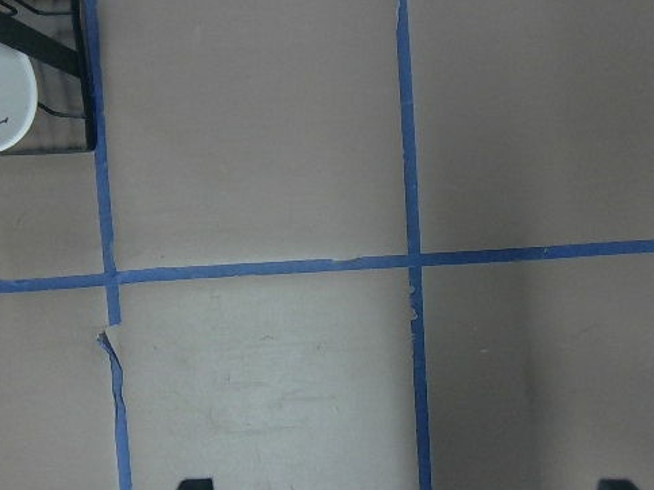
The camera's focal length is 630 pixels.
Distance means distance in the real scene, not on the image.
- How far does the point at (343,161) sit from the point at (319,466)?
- Close to 24.0 centimeters.
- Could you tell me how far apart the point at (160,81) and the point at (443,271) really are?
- My estimate is 26.3 centimeters.
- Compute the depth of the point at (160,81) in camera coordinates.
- Somewhere near 49.4 centimeters.
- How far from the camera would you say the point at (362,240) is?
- Depth: 48.4 centimeters.
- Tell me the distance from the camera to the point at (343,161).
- 48.4 centimeters, roughly.
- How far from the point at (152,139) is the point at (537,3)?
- I get 31.0 centimeters.
